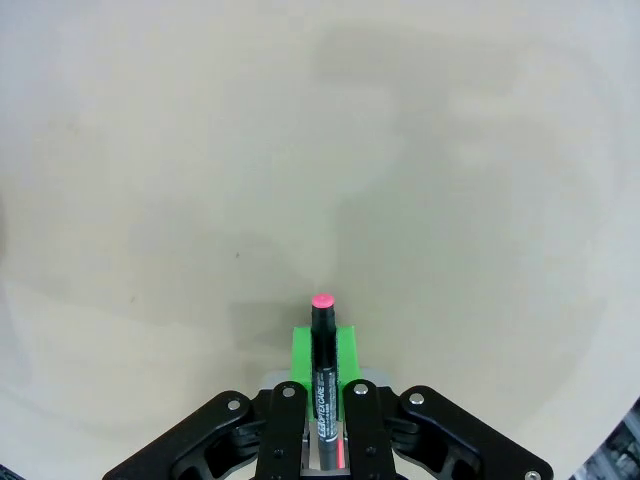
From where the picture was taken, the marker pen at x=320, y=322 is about 13.2 centimetres away.
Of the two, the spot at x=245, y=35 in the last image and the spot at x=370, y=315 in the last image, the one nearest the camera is the spot at x=245, y=35 in the last image.
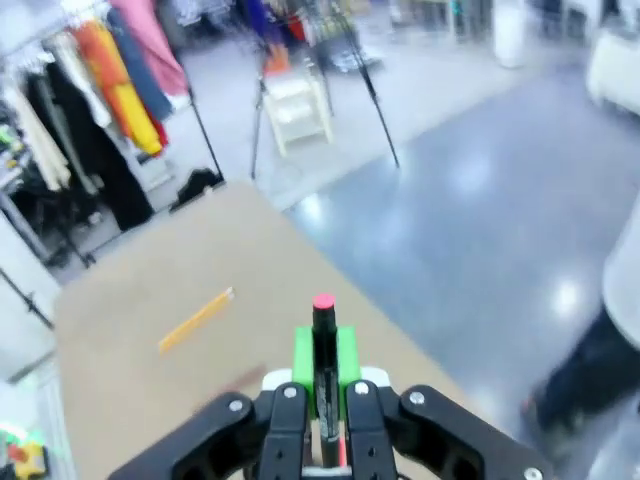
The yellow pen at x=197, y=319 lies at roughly 63.3 centimetres from the camera.
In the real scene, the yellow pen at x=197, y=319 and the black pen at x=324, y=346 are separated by 55.6 centimetres, point to point.
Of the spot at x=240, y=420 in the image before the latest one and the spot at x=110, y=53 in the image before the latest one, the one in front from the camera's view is the spot at x=240, y=420 in the image before the latest one.
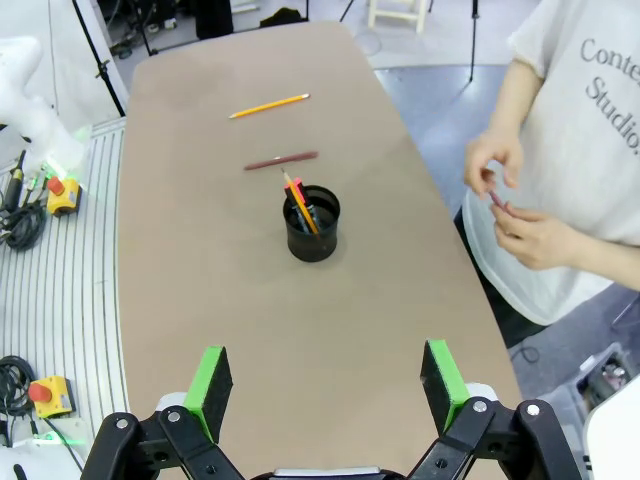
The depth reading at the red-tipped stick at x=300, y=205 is 51.4 centimetres.
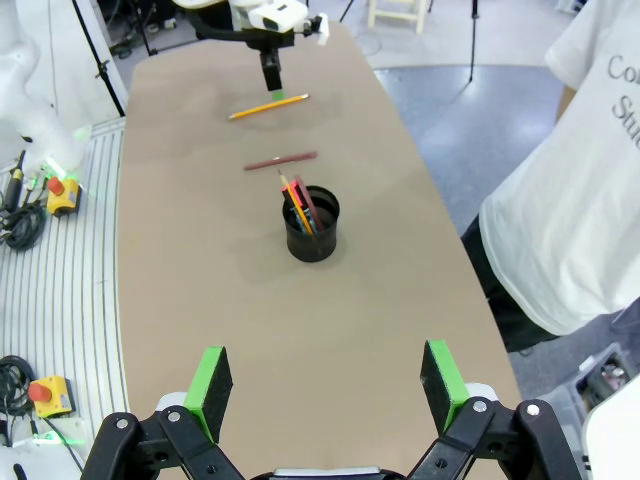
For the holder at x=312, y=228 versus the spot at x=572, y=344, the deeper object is the spot at x=572, y=344.
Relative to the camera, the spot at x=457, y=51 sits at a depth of 240.8 centimetres.
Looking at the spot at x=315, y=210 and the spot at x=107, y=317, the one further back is the spot at x=107, y=317.
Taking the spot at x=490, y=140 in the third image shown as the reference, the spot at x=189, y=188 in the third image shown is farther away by 18.4 centimetres.
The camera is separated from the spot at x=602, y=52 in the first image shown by 11.3 centimetres.
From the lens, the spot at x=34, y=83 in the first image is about 11.8 centimetres away.
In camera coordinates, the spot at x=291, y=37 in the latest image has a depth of 56.3 centimetres.
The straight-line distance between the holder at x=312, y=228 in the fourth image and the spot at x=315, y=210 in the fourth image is 2.9 centimetres.
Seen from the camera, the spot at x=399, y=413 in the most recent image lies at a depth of 48.3 centimetres.
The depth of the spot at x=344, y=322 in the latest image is 54.4 centimetres.
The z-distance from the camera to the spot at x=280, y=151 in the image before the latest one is 68.8 centimetres.
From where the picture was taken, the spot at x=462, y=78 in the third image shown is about 224.9 centimetres away.
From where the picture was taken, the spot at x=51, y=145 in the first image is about 13.1 centimetres away.
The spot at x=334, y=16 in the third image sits 258.3 centimetres from the camera.
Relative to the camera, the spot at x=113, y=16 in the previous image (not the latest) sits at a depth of 230.0 centimetres.
